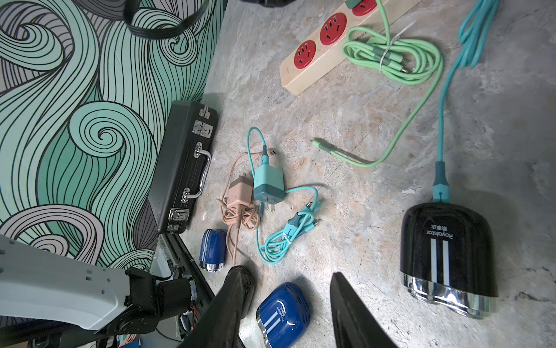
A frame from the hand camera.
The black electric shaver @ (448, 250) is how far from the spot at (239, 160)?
They're about 333 millimeters apart.
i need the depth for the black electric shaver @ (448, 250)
The black electric shaver @ (448, 250) sits about 140 millimeters away.
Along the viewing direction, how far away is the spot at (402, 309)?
Estimated at 176 millimeters.
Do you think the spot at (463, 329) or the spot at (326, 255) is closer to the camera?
Going with the spot at (463, 329).
